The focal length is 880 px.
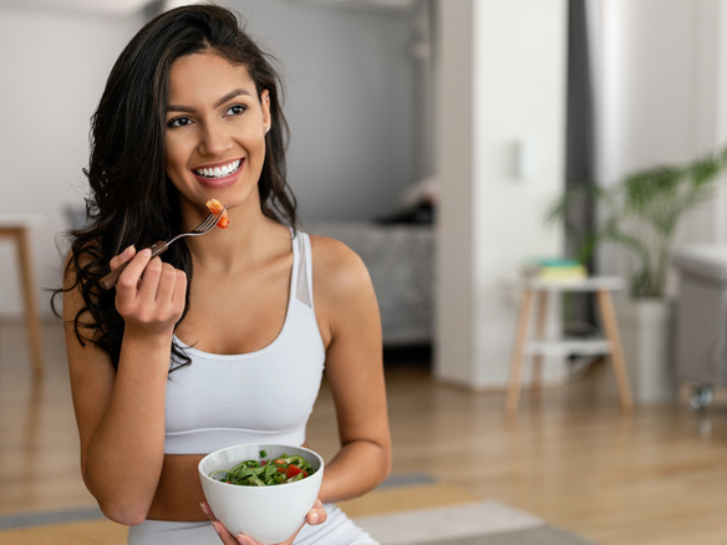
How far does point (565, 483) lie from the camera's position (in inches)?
97.5

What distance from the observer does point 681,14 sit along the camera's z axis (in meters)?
4.74

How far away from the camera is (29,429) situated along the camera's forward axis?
3032 millimetres

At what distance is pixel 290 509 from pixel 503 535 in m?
1.37

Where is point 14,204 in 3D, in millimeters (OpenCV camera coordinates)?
(-2654, -516, 6649)

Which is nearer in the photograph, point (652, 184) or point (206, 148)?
point (206, 148)

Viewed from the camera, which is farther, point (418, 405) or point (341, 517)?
point (418, 405)

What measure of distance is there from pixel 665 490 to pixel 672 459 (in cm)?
35

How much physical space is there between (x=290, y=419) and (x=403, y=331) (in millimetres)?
3230

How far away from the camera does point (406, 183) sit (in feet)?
24.4

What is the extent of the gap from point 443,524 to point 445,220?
2.05m

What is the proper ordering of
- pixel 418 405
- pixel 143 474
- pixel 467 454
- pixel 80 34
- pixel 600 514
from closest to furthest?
pixel 143 474, pixel 600 514, pixel 467 454, pixel 418 405, pixel 80 34

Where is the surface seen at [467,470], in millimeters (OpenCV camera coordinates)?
(304, 582, 2596)

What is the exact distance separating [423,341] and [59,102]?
153 inches

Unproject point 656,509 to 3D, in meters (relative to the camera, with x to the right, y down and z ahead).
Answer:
(0.74, 0.60, 2.25)

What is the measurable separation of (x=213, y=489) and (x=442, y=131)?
3.34 meters

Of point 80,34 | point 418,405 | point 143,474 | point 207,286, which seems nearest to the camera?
point 143,474

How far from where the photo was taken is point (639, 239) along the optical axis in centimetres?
486

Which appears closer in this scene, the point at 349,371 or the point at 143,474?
the point at 143,474

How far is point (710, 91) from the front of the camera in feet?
14.8

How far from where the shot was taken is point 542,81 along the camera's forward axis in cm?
389

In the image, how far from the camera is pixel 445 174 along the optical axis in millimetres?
3968

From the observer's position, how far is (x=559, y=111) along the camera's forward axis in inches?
155
